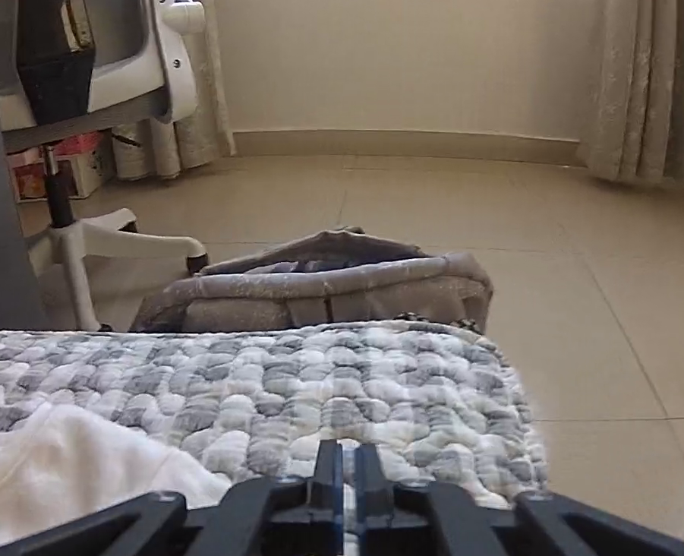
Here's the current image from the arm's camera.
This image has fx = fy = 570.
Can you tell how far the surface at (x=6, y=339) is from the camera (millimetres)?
about 315 millimetres

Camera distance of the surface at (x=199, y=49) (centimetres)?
about 171.0 centimetres

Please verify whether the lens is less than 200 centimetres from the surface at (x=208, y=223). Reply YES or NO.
YES

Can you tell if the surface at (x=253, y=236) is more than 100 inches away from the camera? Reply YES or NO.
NO

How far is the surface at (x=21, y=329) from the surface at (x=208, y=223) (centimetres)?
about 81.1 centimetres

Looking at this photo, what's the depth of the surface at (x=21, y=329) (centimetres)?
about 71.0 centimetres

